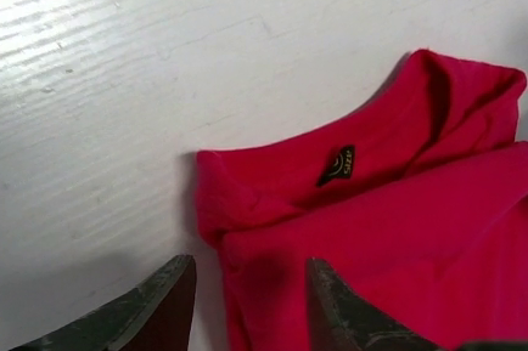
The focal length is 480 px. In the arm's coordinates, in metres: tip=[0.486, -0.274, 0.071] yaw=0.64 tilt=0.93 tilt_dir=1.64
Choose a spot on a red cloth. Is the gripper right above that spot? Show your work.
Red cloth: at (430, 228)
Where the gripper would land: (180, 242)
Gap right in the image: about 0.105 m
Gap up in the image: about 0.000 m
Image right, in the arm's axes = (cos(yaw), sin(yaw)) = (cos(0.64), sin(0.64)) = (0.802, 0.597)
Image up, in the arm's axes = (-sin(yaw), cos(yaw)) = (-0.597, 0.802)
Move = gap right * image right + gap up * image up = 0.105 * (0.802, 0.597) + 0.000 * (-0.597, 0.802) = (0.084, 0.063) m
New position = tip + move = (0.486, -0.274) + (0.084, 0.063) = (0.570, -0.211) m
Distance to move = sqrt(0.084^2 + 0.063^2) = 0.105 m
Lined up (within 0.02 m)? 0.105 >= 0.02, so no
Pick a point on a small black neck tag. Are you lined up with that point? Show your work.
Small black neck tag: at (341, 168)
Where the gripper would land: (180, 242)
Gap right in the image: about 0.072 m
Gap up in the image: about 0.028 m
Image right, in the arm's axes = (cos(yaw), sin(yaw)) = (cos(0.64), sin(0.64)) = (0.802, 0.597)
Image up, in the arm's axes = (-sin(yaw), cos(yaw)) = (-0.597, 0.802)
Move = gap right * image right + gap up * image up = 0.072 * (0.802, 0.597) + 0.028 * (-0.597, 0.802) = (0.041, 0.065) m
New position = tip + move = (0.486, -0.274) + (0.041, 0.065) = (0.527, -0.209) m
Distance to move = sqrt(0.041^2 + 0.065^2) = 0.077 m
Lined up (within 0.02 m)? 0.077 >= 0.02, so no
